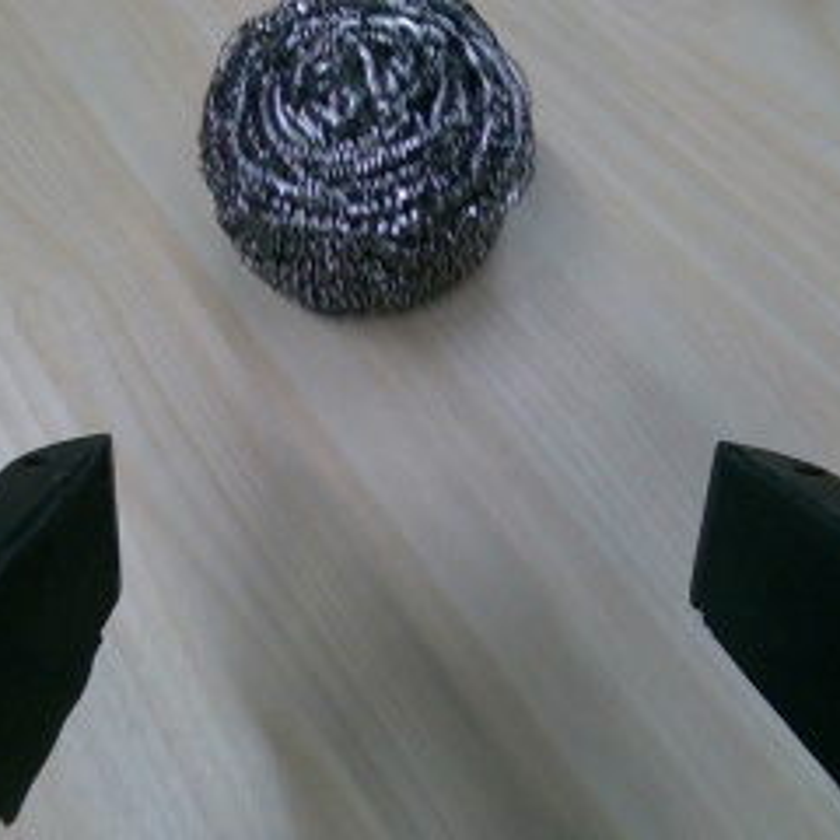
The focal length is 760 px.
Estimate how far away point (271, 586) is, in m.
0.14
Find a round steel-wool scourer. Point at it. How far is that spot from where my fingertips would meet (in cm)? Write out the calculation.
Where the fingertips would meet: at (391, 463), depth ≈ 11.2 cm
Round steel-wool scourer: at (365, 141), depth ≈ 12.5 cm
Ahead = object depth − fingertip depth = 12.5 − 11.2 = 1.3 cm
Right of the fingertips ≈ -0.3 cm
Down from the fingertips ≈ -5.2 cm
Straight-line distance = √(ahead² + right² + down²) = √(1.3² + (-0.3)² + (-5.2)²) = 5.4 cm
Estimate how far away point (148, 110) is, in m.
0.18
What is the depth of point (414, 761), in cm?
13.4
